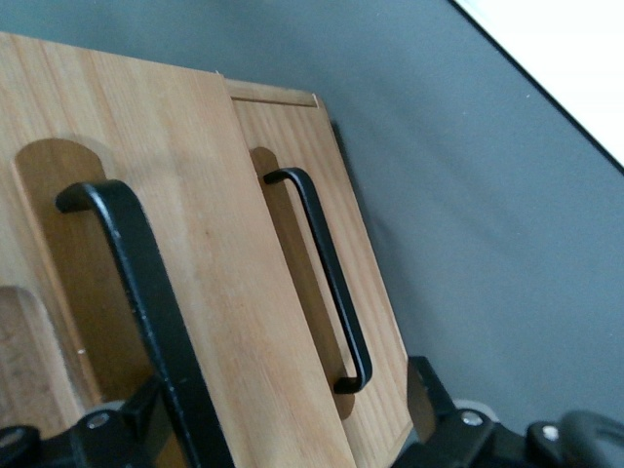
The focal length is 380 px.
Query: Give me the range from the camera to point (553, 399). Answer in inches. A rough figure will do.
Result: 13in
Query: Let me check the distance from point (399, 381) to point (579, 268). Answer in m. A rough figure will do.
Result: 0.18m
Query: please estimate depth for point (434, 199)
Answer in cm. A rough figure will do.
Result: 34cm
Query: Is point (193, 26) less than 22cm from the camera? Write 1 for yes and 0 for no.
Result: 0
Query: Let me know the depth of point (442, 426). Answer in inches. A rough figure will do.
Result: 4in
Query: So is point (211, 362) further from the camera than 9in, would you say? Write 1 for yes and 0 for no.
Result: 0
